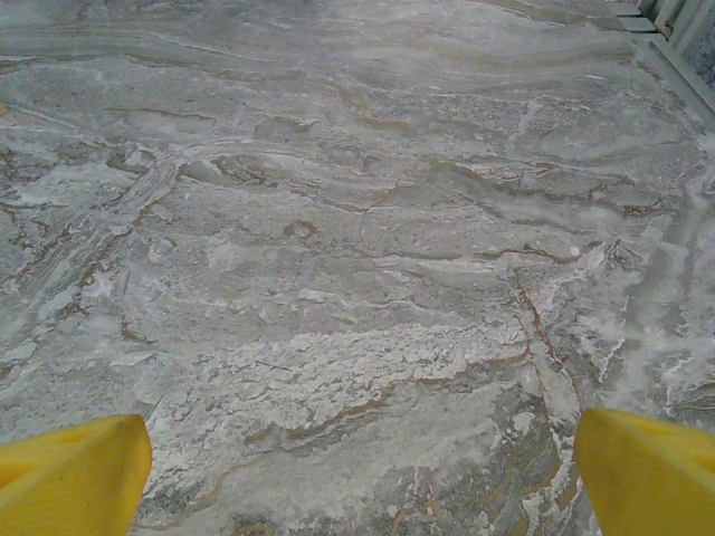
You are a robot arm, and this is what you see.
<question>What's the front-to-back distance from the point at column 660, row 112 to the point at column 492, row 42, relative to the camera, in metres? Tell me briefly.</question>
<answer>Close to 0.047 meters.</answer>
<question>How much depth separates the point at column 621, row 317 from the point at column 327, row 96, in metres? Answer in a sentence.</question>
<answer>The gap is 0.091 meters.</answer>
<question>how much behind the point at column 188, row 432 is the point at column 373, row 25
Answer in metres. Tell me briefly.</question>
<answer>0.177 meters.</answer>
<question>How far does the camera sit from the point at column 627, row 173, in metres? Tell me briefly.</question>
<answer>Depth: 0.229 meters.</answer>
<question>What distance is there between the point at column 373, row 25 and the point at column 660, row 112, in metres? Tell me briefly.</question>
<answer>Just about 0.203 meters.</answer>
